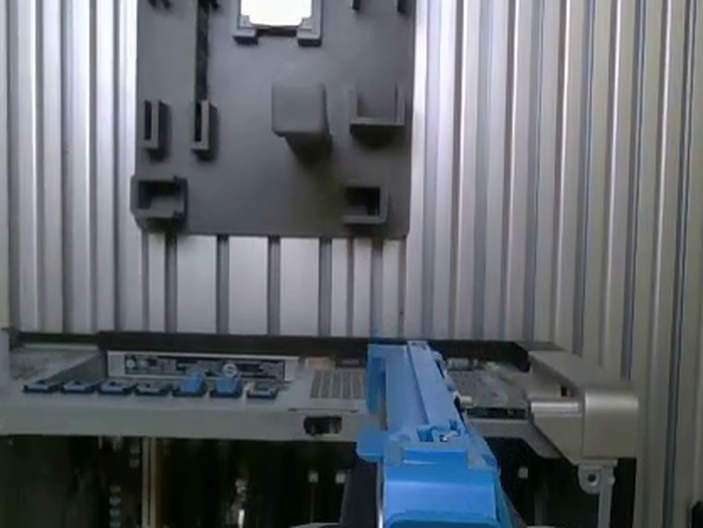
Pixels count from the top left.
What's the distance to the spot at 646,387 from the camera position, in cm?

approx. 52.4 cm

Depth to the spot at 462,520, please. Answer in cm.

approx. 10.9 cm

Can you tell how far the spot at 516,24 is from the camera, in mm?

approx. 526 mm

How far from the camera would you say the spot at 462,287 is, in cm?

approx. 51.8 cm

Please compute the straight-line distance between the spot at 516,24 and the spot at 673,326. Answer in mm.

approx. 269 mm

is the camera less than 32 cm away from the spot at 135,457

nope

